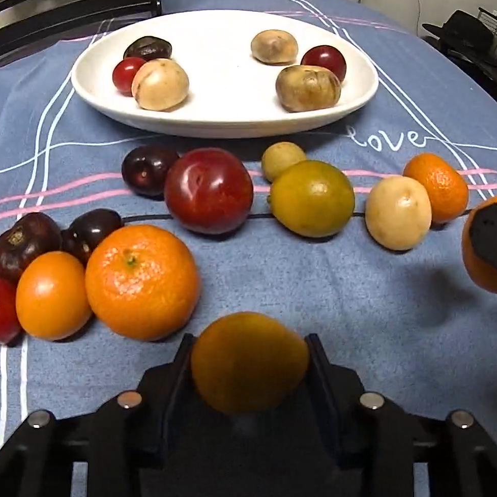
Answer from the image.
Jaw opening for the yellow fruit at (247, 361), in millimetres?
roughly 35 millimetres

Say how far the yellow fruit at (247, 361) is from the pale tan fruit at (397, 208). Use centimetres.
roughly 10.6 centimetres

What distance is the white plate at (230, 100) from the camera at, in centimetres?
roughly 21.2 centimetres

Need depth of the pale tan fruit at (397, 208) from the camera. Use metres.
roughly 0.141 metres

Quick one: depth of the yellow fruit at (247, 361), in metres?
roughly 0.092 metres

